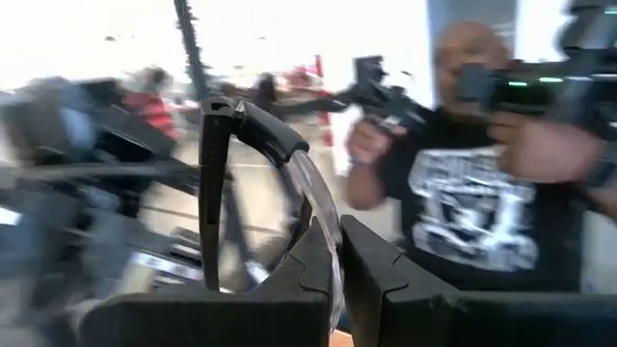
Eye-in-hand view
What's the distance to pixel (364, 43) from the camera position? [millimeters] 3213 millimeters
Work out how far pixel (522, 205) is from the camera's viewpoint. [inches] 31.7 inches
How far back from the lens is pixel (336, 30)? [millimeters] 3328 millimeters
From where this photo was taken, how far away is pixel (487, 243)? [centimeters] 85.2 centimeters
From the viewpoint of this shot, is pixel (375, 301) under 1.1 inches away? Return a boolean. False
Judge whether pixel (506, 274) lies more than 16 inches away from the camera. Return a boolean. True
